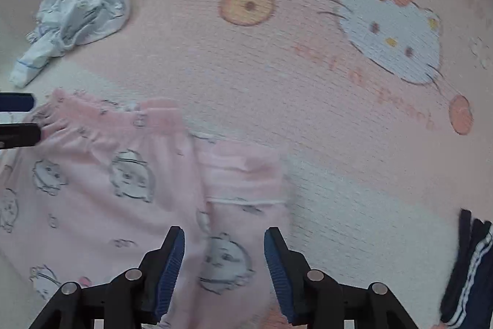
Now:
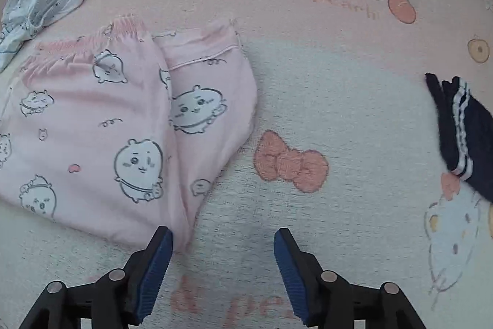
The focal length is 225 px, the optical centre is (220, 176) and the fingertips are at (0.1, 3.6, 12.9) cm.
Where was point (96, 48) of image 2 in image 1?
[124, 140]
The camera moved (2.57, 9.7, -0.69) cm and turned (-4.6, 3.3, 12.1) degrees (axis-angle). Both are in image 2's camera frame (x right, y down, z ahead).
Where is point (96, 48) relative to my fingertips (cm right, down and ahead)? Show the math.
In image 1: (124, 140)
Lens distortion: too large to triangulate
Depth by eye ≈ 17.9 cm
Right of the camera ≈ -12.9 cm
Down from the camera ≈ -13.4 cm
Offset = (right, down, depth) - fingertips = (-12.9, -13.4, 17.9) - (0.1, 3.6, 12.9) = (-13.0, -17.0, 5.0) cm
Between the fingers? no
